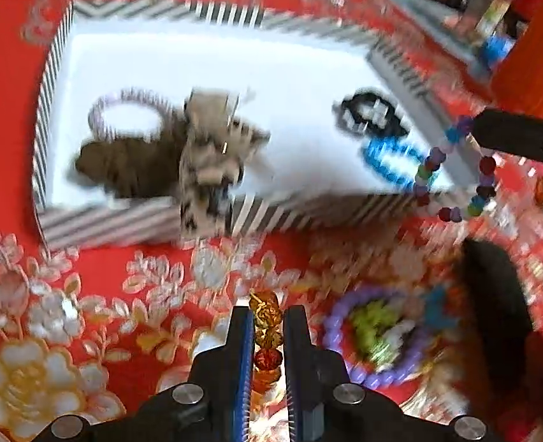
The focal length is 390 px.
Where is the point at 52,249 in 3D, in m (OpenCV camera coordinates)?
(-0.114, 0.015, 0.181)

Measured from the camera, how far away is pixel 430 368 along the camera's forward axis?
0.209 meters

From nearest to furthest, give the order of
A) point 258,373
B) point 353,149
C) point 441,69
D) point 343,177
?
point 258,373, point 343,177, point 353,149, point 441,69

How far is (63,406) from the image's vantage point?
14.2cm

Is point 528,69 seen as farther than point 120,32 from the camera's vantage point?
Yes

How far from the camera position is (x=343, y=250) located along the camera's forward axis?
0.243m

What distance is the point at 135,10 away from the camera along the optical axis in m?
0.295

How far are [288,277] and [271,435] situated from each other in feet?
0.290

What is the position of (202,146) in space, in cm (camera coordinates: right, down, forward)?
(-3.0, -3.3, 16.8)

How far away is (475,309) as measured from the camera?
24.0cm

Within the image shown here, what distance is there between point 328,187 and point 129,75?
0.175 meters

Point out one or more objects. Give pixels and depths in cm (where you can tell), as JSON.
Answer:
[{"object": "striped tray", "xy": [143, 229], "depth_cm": 19.0}, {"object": "purple bead bracelet", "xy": [366, 337]}, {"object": "dark scrunchie", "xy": [130, 167], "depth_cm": 20.0}]

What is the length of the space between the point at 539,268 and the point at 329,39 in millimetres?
313

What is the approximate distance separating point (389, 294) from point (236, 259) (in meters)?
0.094

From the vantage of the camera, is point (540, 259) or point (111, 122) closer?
point (111, 122)

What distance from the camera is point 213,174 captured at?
167 mm

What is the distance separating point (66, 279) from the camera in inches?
6.99

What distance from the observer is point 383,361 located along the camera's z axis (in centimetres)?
19.8
